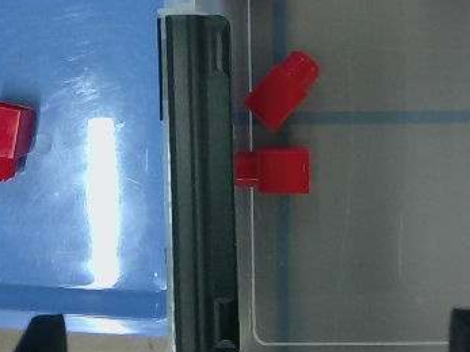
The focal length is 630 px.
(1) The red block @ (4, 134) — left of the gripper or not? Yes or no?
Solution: Yes.
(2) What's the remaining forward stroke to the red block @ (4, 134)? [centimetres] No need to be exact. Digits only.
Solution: 30
